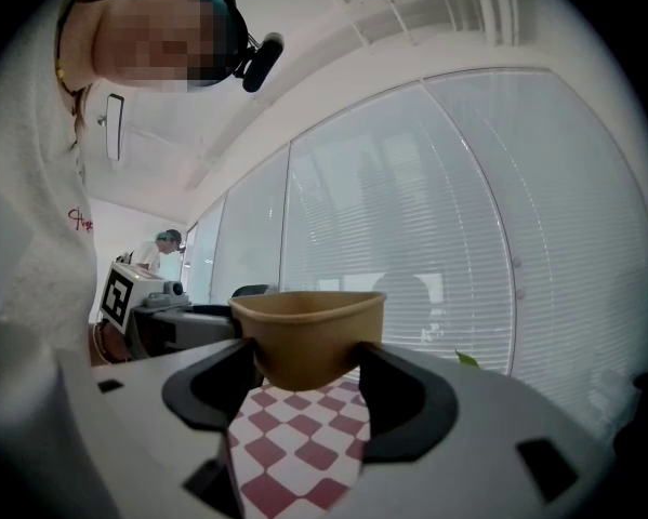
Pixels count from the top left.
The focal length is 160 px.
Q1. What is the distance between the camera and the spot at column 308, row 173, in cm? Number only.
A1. 99

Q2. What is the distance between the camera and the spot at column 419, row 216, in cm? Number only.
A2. 61

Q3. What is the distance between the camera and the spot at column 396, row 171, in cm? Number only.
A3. 69

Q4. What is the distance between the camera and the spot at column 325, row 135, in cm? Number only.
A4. 99

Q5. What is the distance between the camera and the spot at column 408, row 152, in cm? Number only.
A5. 66

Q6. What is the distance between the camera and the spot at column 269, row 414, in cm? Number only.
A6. 34

